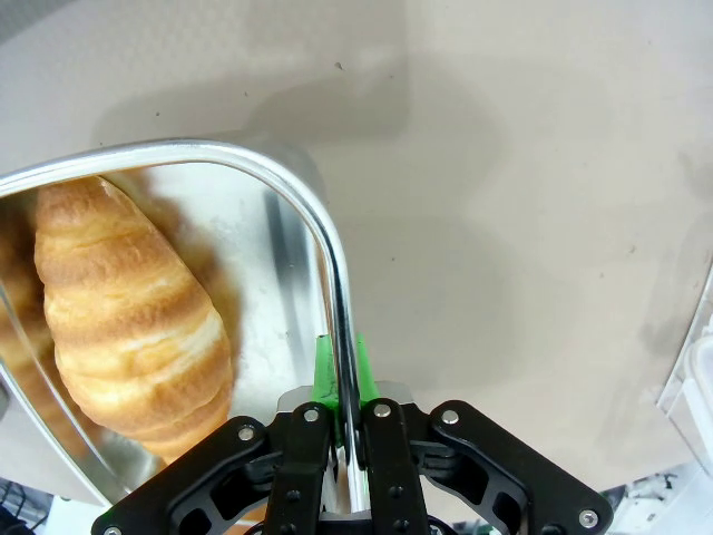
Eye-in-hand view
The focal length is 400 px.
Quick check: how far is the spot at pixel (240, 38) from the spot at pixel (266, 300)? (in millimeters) roughly 131 mm
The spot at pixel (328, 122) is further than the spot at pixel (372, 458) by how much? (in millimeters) The spot at pixel (328, 122) is farther by 87 mm.
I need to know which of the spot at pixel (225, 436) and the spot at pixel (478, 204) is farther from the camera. The spot at pixel (478, 204) is the more distant one.
